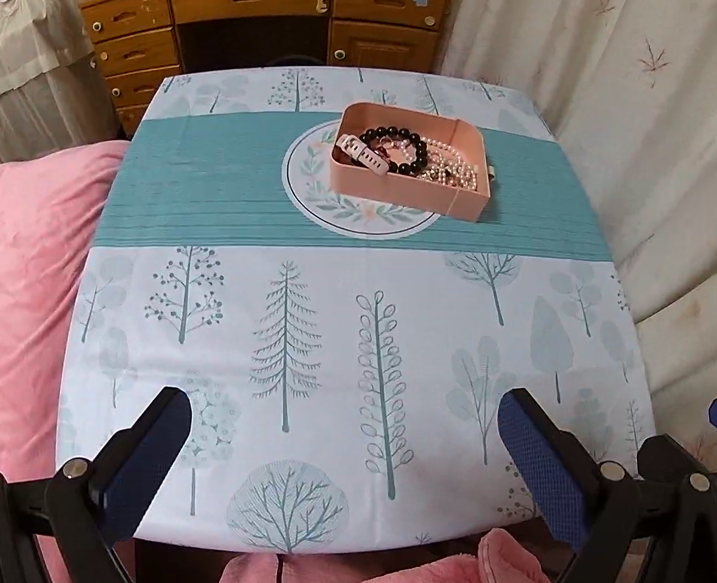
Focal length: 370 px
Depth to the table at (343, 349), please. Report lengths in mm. ~328 mm
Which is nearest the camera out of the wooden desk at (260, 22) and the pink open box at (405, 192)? The pink open box
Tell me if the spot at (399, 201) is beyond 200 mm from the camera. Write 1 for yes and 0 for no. 1
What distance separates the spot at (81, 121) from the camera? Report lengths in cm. ~96.1 cm
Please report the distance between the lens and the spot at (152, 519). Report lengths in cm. ~23.6 cm
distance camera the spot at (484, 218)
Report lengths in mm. ~415 mm
